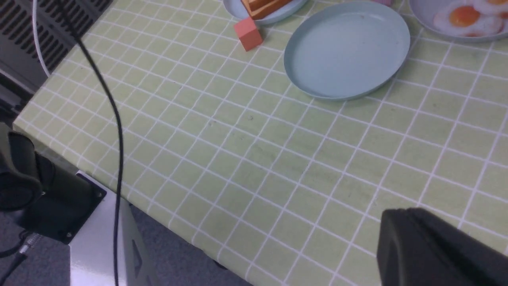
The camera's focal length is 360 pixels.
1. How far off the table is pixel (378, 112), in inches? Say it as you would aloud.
Zero inches.
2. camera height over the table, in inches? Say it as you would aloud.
Seventeen inches.
